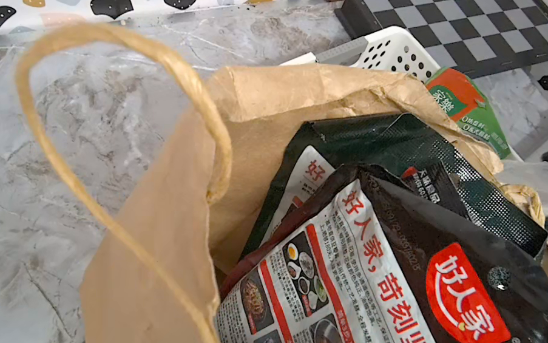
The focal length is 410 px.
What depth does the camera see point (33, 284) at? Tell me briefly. It's about 37.1 cm away.
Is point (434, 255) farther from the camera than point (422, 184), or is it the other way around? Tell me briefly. Point (422, 184), it's more distant.
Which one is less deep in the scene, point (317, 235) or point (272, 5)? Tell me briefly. The nearer one is point (317, 235).
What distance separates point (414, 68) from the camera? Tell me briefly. Its depth is about 56.7 cm.
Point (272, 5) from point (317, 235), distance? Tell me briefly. Roughly 55.8 cm.
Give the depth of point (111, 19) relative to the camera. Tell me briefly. 60.4 cm, roughly.
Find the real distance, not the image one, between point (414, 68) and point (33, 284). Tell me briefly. About 51.0 cm, straight-line.
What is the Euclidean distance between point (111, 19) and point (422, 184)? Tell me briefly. It comes to 53.0 cm.
